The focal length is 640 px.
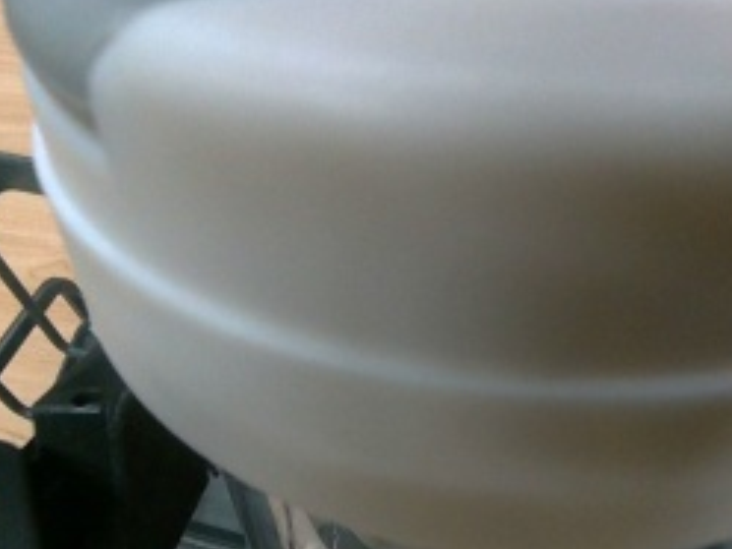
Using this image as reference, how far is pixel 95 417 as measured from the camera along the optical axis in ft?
0.227

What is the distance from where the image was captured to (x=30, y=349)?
235mm

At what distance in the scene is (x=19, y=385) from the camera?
22.6 centimetres

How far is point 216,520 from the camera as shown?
0.601 feet

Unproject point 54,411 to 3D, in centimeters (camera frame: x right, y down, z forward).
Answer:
(-3.3, 1.5, 7.0)

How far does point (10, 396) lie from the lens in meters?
0.158

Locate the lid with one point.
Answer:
(512, 205)

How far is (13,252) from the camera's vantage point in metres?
0.268

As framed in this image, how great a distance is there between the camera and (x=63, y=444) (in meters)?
0.070

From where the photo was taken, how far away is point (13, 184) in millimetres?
145
